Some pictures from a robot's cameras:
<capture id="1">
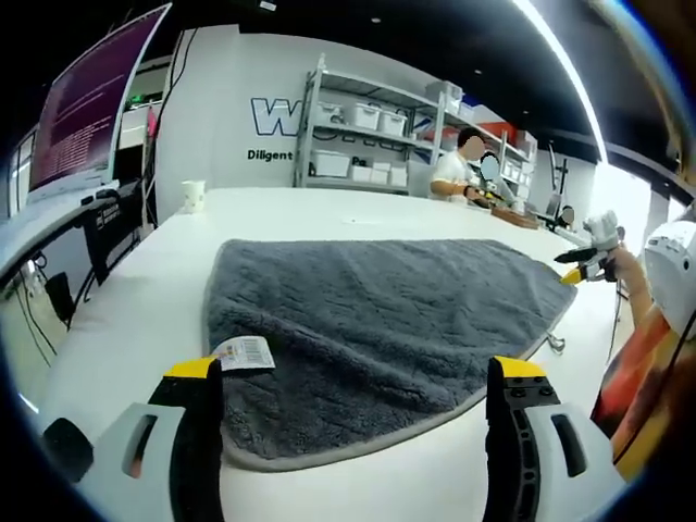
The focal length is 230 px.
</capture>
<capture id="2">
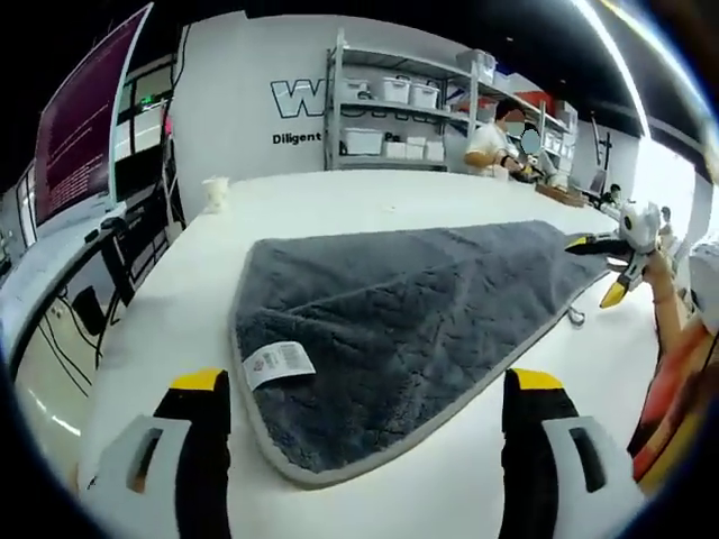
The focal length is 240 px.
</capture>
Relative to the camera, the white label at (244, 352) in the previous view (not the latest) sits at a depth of 14.6 cm.
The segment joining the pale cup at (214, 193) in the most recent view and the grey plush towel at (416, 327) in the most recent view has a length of 55.2 cm.
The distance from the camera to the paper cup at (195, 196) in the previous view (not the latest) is 48.4 cm.
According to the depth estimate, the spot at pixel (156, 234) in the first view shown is 35.1 cm from the camera.
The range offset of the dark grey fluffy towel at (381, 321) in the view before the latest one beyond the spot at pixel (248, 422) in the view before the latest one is 11.6 cm.
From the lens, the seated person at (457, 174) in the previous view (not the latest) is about 155.3 cm away.
